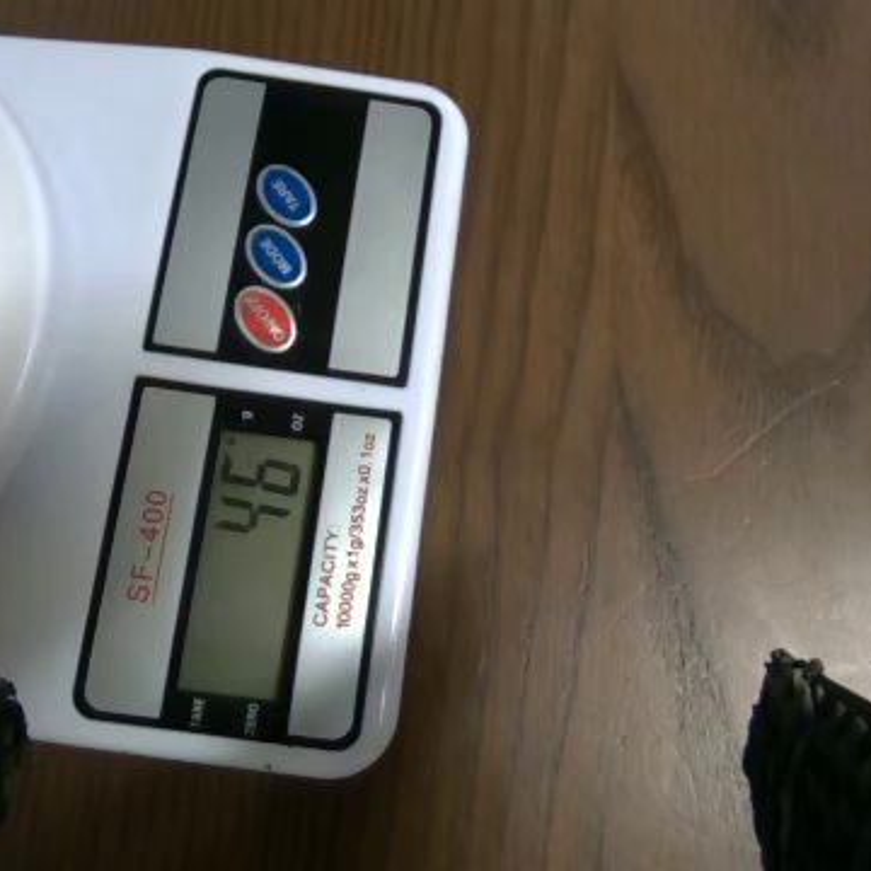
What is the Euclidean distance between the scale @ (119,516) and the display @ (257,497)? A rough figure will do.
3 cm
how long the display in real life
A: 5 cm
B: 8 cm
A
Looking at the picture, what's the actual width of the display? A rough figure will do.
2 cm
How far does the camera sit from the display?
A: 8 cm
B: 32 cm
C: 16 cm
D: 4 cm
C
